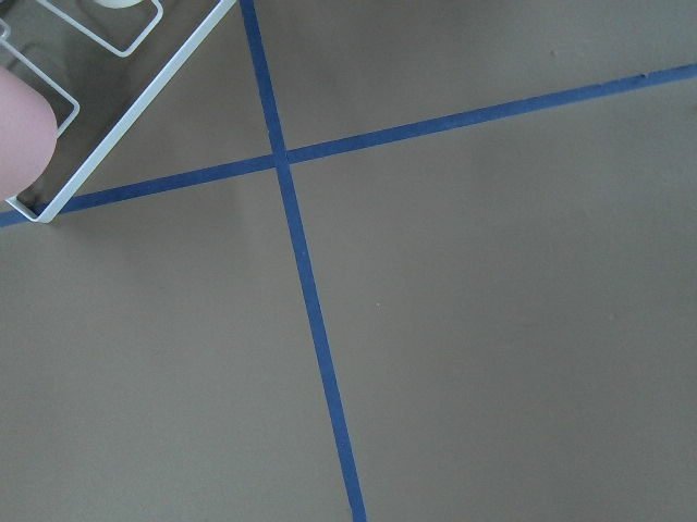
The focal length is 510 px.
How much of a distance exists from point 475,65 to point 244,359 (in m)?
0.26

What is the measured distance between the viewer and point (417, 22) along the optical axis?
0.36 meters

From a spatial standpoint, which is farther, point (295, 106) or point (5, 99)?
point (295, 106)

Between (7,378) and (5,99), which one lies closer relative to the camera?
(5,99)

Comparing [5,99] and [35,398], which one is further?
[35,398]

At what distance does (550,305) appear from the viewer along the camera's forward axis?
358 mm

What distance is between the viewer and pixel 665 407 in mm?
359

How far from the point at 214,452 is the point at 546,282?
0.26m

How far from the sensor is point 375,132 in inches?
14.07

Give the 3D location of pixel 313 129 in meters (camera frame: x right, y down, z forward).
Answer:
(-0.025, -0.095, 0.357)

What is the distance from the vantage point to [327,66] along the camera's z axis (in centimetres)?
35.7

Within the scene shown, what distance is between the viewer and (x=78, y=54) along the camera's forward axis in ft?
1.16

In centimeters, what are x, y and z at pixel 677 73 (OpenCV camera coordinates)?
(23.6, -13.7, 36.1)

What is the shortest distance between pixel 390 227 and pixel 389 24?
0.14 meters

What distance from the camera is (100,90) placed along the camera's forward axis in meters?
0.35

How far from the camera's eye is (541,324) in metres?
0.36

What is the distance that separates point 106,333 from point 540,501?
32.7 cm

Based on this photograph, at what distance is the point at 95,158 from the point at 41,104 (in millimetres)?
60

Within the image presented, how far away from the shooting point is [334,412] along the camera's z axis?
13.99 inches

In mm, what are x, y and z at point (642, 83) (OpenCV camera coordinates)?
(209, -129, 361)

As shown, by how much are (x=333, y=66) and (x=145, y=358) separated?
24.4cm
